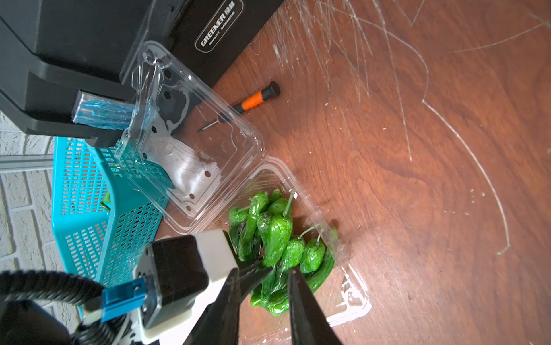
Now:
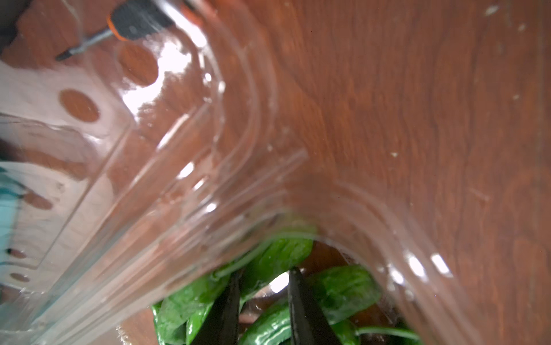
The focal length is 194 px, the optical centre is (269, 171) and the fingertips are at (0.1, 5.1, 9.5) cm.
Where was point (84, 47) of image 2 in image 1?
[207, 127]
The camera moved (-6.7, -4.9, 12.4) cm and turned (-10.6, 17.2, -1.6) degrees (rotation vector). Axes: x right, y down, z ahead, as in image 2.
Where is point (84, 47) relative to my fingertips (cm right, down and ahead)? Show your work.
In image 1: (207, 127)
Lens distortion: small
Corrected for the turn = (207, 127) rotated by (10.6, -17.2, 1.6) degrees = (128, 72)
Shift in x = 128 - 84 = 44 px
Pixels from centre = 128 - 269 = -141 px
Depth = (focal length × move right - pixels from centre × move ahead) / shift = (194 × (-6.7) - (-141) × 12.4) / 44 = (-1299.8 - (-1748.4)) / 44 = 448.6 / 44 = 10.2 cm
Right of the camera ≈ -9.8 cm
Down from the camera ≈ -6.1 cm
Offset = (right, down, depth) - fingertips = (-9.8, -6.1, 10.2) - (0.1, 5.1, 9.5) = (-9.9, -11.2, 0.7) cm
Between the fingers? no
